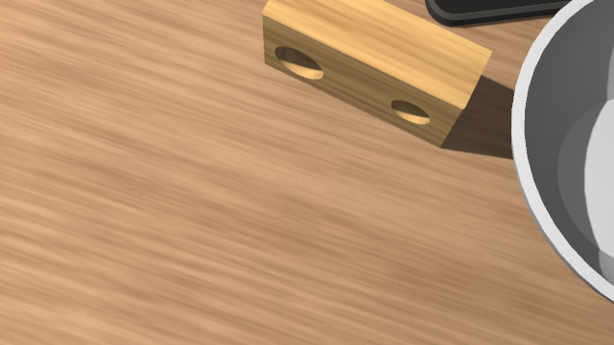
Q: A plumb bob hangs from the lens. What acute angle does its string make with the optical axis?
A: Approx. 17°.
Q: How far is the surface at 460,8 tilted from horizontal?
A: Approx. 1°.
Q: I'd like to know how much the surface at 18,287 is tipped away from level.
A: Approx. 0°.
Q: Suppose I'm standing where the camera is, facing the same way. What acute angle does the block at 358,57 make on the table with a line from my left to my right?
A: Approx. 27°.
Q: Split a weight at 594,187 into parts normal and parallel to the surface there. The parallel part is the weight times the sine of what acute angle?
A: Approx. 0°.
